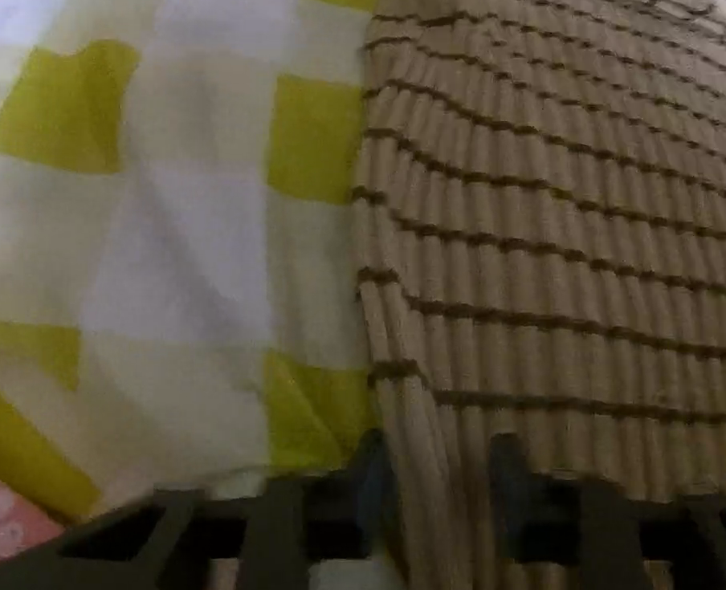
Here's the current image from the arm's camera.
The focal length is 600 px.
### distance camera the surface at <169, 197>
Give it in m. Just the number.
0.183

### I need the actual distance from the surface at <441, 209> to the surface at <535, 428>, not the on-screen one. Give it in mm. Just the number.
79

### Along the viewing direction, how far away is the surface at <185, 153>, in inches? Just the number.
7.5

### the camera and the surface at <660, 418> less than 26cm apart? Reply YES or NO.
YES

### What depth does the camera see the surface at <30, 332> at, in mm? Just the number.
157

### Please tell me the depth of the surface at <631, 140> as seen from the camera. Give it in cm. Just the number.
24.0

